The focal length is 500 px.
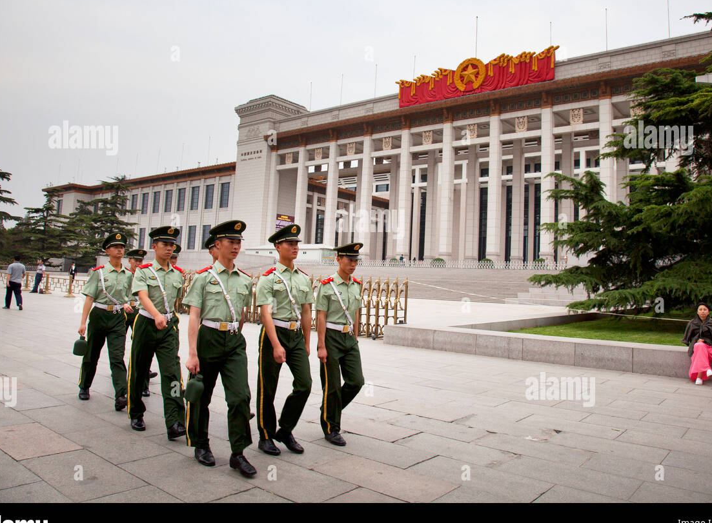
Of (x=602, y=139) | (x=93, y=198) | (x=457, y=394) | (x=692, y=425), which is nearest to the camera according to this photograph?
(x=692, y=425)

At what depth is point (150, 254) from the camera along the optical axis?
5405cm

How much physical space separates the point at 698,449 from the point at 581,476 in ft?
4.86

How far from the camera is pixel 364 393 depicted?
6271mm

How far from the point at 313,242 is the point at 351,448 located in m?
56.5

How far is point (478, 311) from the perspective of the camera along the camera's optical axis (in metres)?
18.7

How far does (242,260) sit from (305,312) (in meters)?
42.2

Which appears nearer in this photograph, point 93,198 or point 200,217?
point 200,217

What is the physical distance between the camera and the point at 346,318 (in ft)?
15.0

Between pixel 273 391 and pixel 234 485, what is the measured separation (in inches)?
34.9

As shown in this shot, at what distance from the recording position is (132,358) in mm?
4696

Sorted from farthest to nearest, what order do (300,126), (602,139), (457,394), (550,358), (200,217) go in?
(200,217)
(300,126)
(602,139)
(550,358)
(457,394)

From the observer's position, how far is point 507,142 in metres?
39.9

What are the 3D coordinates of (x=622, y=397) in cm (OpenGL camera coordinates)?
(340, -174, -627)

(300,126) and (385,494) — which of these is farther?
(300,126)

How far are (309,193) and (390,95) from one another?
19.1 m

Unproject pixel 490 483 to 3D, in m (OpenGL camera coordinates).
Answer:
(0.94, -1.55, -3.46)

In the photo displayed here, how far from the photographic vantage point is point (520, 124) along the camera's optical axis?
35.3 meters

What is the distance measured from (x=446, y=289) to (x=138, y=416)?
24285 millimetres

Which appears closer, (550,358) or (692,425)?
(692,425)

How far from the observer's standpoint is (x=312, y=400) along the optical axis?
5.83 metres
